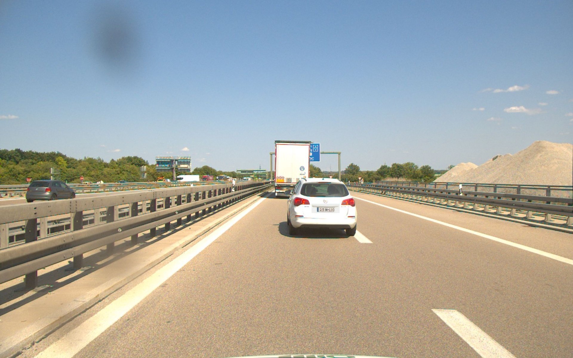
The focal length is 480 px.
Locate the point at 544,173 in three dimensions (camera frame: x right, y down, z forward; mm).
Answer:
(39582, -449, 75214)

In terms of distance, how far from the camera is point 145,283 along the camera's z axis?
22.3 feet

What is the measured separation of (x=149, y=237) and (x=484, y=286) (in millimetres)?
7384

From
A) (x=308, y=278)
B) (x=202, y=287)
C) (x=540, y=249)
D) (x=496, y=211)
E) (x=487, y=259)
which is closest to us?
(x=202, y=287)

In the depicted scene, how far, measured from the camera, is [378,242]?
37.7 feet

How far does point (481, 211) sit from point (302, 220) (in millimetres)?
13161

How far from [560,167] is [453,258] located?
3009 inches

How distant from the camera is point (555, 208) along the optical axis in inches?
629

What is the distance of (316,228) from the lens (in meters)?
11.4

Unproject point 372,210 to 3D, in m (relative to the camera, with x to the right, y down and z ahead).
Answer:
(3.84, 1.57, 22.77)

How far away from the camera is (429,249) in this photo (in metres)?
10.5

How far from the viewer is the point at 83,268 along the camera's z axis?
7320 millimetres

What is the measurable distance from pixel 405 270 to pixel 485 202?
15.2m

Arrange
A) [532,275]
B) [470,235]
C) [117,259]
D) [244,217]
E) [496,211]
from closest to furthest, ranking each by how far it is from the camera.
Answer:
[532,275] < [117,259] < [470,235] < [244,217] < [496,211]

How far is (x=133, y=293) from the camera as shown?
6253 millimetres

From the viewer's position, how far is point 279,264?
854 cm

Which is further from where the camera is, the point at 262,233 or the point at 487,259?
the point at 262,233

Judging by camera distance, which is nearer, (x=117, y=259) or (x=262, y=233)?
(x=117, y=259)

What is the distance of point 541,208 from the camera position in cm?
1679

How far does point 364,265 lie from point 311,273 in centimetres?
123

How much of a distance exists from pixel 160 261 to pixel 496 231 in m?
10.1

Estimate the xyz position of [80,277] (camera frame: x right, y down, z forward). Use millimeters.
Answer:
(-2993, 1365, 6831)

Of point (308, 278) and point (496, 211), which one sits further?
point (496, 211)
